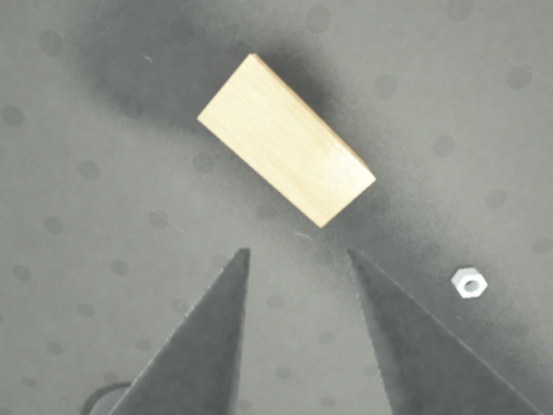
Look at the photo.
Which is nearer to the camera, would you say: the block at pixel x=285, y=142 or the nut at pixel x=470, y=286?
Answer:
the block
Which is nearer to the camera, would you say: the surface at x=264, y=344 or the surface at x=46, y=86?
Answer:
the surface at x=46, y=86
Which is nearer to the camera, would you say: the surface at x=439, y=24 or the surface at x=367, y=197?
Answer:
the surface at x=439, y=24
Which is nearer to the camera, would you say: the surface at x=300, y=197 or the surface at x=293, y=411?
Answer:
the surface at x=300, y=197
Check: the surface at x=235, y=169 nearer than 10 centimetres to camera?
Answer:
no
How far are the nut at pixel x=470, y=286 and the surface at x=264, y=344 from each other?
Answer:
14.8 centimetres
